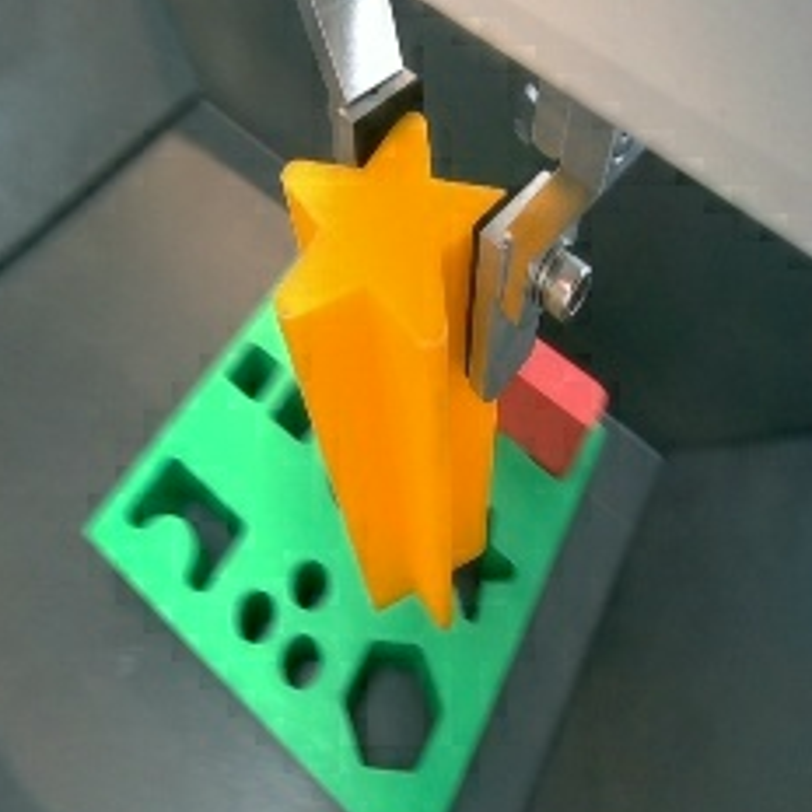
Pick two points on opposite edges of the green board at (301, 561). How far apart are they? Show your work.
Physical size ≈ 24.3 cm
Edges: (120, 485), (517, 652)
Size in pixels = sqrt((517 - 120)^2 + (652 - 485)^2) = 431 px
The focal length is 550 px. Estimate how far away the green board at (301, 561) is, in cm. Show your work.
Depth = focal length * physical size / size in pixels = 550 * 24.3 / 431 = 31.0 cm
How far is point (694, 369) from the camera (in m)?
0.37
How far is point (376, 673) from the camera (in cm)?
33.9
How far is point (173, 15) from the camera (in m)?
0.50
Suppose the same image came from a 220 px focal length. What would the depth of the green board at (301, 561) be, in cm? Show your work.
Depth = focal length * physical size / size in pixels = 220 * 24.3 / 431 = 12.4 cm
